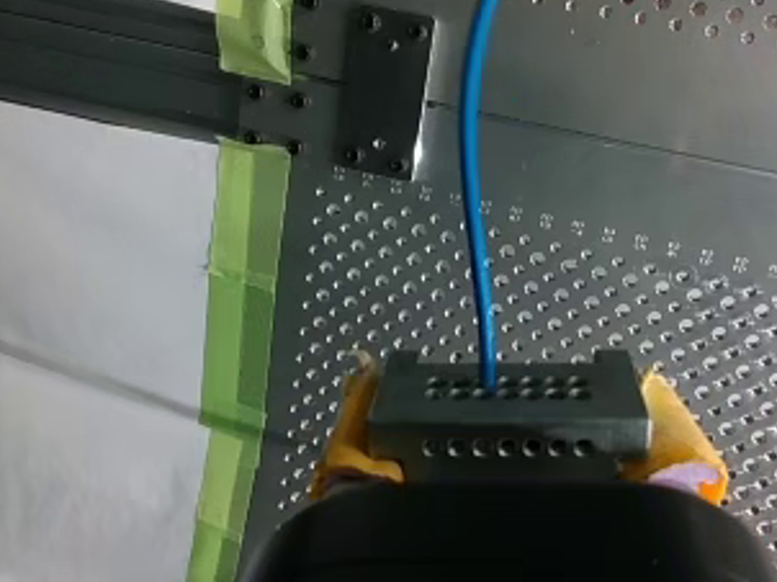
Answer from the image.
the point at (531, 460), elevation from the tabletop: 37.4cm
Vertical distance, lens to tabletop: 47.3cm
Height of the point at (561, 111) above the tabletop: 0.0cm
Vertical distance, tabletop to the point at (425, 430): 37.7cm
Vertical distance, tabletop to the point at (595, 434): 37.2cm
